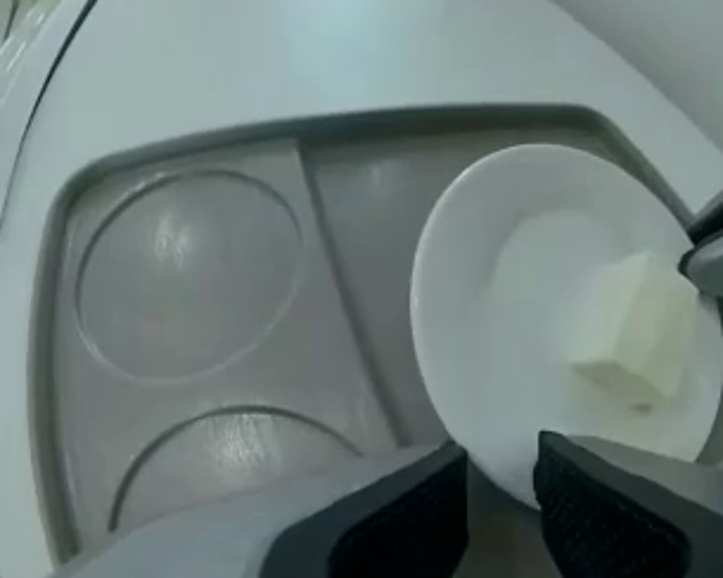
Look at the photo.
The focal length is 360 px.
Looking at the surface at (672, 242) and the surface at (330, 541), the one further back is the surface at (672, 242).
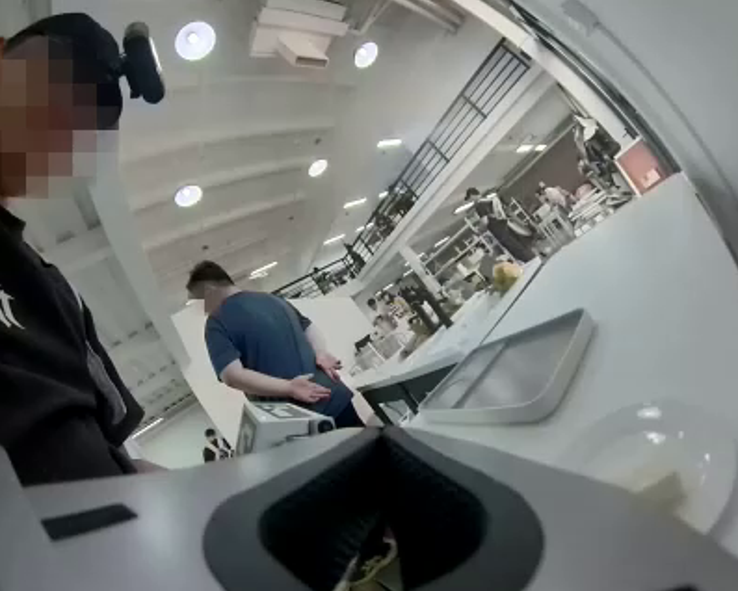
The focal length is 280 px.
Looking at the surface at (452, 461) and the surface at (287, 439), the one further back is the surface at (287, 439).
